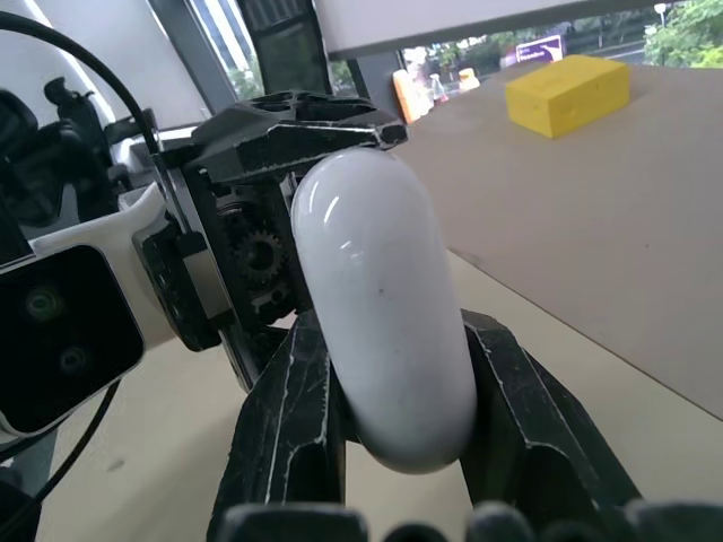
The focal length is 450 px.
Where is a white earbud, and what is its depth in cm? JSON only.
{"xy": [375, 264], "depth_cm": 6.3}
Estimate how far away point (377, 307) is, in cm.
6.3
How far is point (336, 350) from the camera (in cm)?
6.8
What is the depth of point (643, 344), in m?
0.26
